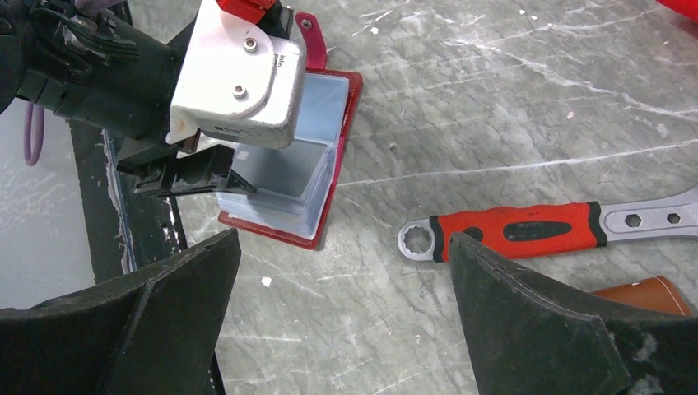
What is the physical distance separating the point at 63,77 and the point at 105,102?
0.062ft

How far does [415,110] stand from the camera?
29.5 centimetres

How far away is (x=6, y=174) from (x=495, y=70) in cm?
61.8

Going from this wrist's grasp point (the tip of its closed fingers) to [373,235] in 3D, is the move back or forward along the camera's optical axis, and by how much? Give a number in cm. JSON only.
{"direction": "forward", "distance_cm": 13.9}

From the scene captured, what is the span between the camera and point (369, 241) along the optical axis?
11.36 inches

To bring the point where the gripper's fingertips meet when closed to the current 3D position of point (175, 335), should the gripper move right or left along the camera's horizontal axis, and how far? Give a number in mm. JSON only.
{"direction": "left", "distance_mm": 44}

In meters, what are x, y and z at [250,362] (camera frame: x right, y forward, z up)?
(-0.090, 0.305, -0.143)

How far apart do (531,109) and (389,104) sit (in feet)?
0.360

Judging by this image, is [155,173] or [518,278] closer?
[518,278]

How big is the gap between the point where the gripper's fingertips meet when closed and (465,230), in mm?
131

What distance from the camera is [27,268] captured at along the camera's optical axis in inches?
16.76

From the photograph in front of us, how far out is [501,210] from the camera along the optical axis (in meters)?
0.246

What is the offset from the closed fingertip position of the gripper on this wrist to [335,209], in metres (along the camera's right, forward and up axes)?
(-0.011, 0.154, 0.007)

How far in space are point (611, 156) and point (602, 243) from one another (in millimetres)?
62

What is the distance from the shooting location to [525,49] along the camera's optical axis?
0.896 feet

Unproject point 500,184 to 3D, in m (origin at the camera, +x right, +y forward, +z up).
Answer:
(0.106, 0.262, 0.008)

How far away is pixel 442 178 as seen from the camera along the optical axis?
0.910 feet

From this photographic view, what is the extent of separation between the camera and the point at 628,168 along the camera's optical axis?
0.774ft

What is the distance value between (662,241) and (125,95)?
1.063 feet

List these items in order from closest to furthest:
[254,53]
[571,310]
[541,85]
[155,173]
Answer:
[571,310] < [254,53] < [155,173] < [541,85]

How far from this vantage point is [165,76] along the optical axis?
0.620 ft

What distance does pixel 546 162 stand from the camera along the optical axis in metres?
0.254

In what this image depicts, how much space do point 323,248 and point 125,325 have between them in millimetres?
226

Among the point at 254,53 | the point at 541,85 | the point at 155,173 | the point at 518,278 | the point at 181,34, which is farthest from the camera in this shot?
the point at 541,85

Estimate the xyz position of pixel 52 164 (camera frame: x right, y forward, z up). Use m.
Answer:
(-0.382, 0.445, 0.040)

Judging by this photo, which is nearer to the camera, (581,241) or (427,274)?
(581,241)

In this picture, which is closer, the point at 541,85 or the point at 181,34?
the point at 181,34
